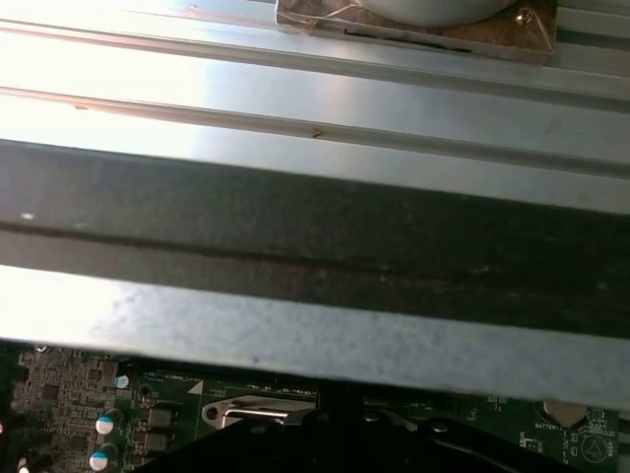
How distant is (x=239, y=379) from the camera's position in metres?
0.179

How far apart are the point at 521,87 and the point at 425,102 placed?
0.058 metres

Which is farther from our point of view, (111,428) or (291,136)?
(291,136)

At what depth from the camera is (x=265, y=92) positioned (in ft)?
0.726

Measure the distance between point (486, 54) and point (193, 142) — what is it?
0.579 feet

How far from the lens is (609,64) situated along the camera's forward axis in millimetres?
230

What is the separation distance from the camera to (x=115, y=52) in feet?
0.725

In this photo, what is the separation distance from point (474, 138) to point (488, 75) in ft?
0.130

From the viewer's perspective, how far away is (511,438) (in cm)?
18.0

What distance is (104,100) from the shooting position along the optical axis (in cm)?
21.8

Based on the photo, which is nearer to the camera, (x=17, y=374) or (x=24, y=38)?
(x=17, y=374)

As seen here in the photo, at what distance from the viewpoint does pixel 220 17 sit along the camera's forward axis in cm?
22.5

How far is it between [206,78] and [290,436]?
0.638ft

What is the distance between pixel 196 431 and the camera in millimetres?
176

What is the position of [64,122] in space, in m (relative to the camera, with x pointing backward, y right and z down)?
(-0.216, -0.138, -0.066)

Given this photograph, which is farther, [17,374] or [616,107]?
[616,107]

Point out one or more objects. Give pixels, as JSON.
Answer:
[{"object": "case wall", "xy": [315, 246]}]

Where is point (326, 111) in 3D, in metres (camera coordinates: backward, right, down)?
(-0.221, 0.008, -0.073)
